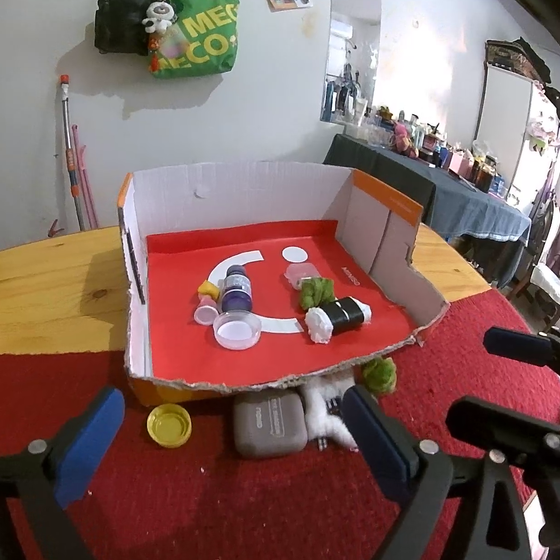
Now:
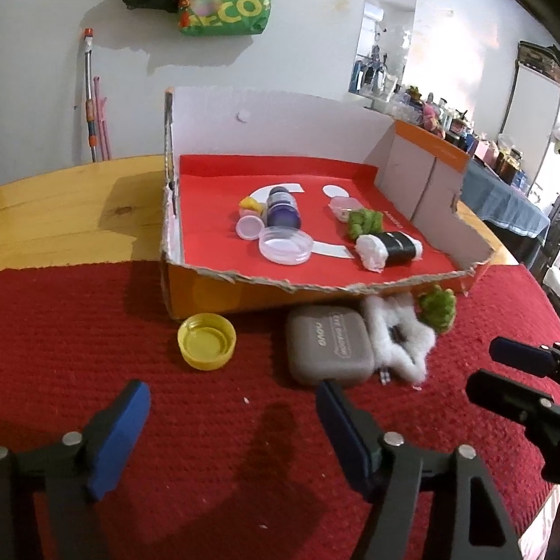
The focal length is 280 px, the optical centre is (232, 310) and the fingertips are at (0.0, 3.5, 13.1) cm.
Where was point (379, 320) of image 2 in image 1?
[315, 398]
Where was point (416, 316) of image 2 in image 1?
[356, 386]
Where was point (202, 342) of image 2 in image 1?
[166, 426]
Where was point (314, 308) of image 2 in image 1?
[255, 394]
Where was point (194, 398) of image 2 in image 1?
[163, 469]
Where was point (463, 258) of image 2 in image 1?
[417, 310]
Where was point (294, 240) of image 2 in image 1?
[247, 321]
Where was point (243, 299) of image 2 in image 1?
[194, 395]
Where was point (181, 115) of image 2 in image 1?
[141, 201]
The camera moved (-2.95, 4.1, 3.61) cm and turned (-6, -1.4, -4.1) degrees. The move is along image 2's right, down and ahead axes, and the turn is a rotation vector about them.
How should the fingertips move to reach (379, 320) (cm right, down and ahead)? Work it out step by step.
Match in image 1: (315, 398)
Lens distortion: too large to triangulate
Depth: about 15.3 cm
Right of the camera: about 8.9 cm
Down from the camera: about 0.6 cm
From the fingertips = (right, down, depth) - fingertips = (8.9, 0.6, 15.3) - (0.0, 3.5, 13.1) = (8.9, -2.9, 2.2) cm
Between the fingers? no
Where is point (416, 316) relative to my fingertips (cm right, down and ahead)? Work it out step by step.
Match in image 1: (356, 386)
Lens distortion: too large to triangulate
Depth: about 16.5 cm
Right of the camera: about 12.8 cm
Down from the camera: about 0.5 cm
From the fingertips = (right, down, depth) - fingertips = (12.8, 0.5, 16.5) - (0.0, 3.5, 13.1) = (12.8, -3.0, 3.4) cm
Between the fingers? no
